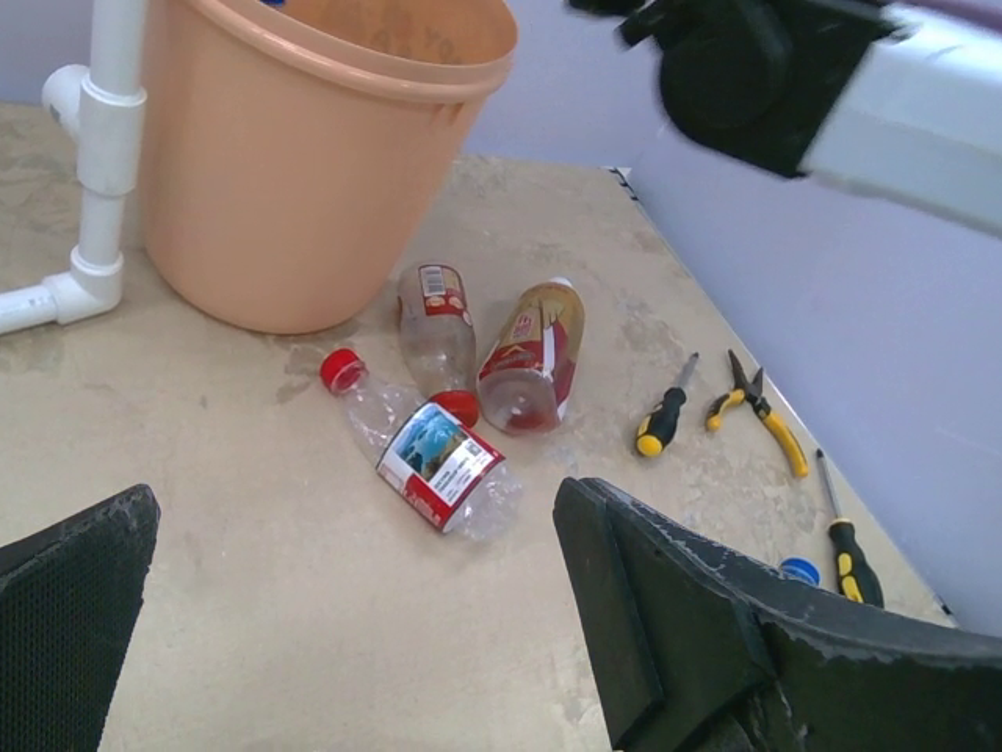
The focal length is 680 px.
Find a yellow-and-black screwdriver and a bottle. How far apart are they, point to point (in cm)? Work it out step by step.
Yellow-and-black screwdriver: pixel (857, 580), depth ~ 57.3 cm
Bottle: pixel (437, 462), depth ~ 45.0 cm
Gap across the image ~ 38.6 cm
Depth gap = 57.3 - 45.0 = 12.3 cm
Straight-line distance = sqrt(gap across the image**2 + depth gap**2) = sqrt(38.6**2 + 12.3**2) = 40.5 cm
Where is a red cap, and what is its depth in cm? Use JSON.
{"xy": [456, 400], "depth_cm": 50.7}
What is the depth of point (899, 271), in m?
0.69
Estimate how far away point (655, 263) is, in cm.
82.4
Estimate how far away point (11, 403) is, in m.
0.42
